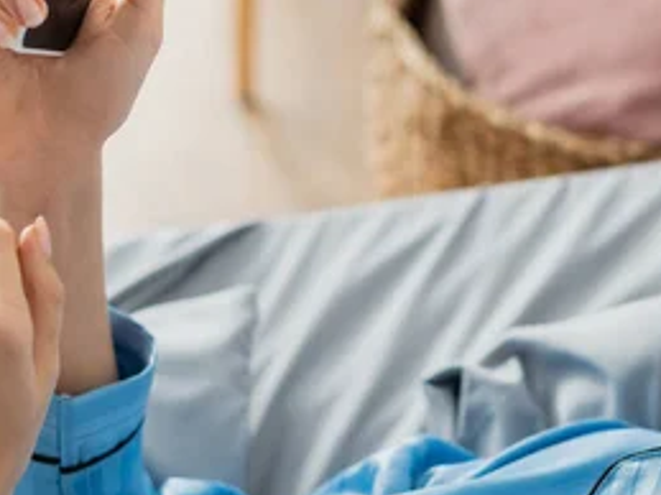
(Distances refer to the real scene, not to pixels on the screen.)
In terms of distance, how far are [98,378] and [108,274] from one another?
0.36m

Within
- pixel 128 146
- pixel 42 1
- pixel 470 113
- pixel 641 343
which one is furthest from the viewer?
pixel 128 146

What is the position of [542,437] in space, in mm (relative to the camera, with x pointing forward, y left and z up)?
(1203, -141, -127)

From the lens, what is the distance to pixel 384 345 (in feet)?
4.74

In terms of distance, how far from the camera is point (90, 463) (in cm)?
113

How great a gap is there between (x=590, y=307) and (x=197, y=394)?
12.9 inches

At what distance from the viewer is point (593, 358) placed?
1309 millimetres

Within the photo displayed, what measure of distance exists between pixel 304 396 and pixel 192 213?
96 centimetres

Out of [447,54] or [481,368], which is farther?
[447,54]

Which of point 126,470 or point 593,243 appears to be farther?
point 593,243

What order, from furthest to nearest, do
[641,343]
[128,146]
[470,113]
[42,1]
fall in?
1. [128,146]
2. [470,113]
3. [641,343]
4. [42,1]

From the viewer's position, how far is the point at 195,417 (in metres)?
1.36

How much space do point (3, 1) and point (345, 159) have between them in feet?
4.58

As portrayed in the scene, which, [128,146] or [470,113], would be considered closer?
[470,113]

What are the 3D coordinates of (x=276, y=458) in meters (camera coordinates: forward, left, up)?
(1.40, 0.04, -0.16)

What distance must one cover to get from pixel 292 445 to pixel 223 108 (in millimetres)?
1173

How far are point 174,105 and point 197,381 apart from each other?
120cm

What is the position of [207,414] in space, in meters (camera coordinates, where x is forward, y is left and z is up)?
(1.36, 0.09, -0.12)

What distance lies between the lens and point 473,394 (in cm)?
134

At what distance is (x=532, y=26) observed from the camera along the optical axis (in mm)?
1792

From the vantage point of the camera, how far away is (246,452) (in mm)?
1385

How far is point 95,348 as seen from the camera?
1.15m

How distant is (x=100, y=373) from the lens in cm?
116
